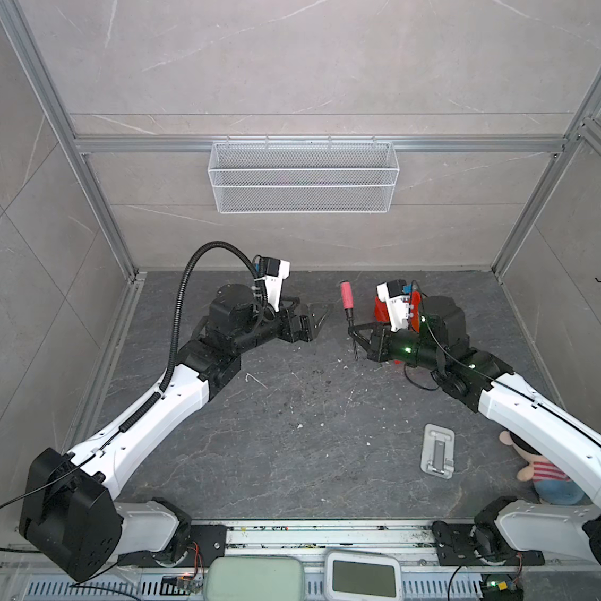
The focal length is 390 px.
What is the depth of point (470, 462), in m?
0.86
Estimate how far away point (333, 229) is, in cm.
116.2
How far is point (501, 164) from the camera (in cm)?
99.7
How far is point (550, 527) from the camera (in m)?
0.54
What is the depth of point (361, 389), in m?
0.97
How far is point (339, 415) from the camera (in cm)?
92.5
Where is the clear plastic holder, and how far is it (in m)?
(437, 456), 0.848 m
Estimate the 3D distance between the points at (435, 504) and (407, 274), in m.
0.67
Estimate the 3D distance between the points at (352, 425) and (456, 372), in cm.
39.7
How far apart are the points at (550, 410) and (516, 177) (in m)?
0.75
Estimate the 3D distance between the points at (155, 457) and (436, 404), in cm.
66.8
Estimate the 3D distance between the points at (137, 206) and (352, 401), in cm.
79.0
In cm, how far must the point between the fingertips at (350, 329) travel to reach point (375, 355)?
10.7
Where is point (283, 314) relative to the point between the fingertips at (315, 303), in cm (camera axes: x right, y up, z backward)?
-5.8, -1.9, 8.9
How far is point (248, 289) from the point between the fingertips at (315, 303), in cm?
18.4
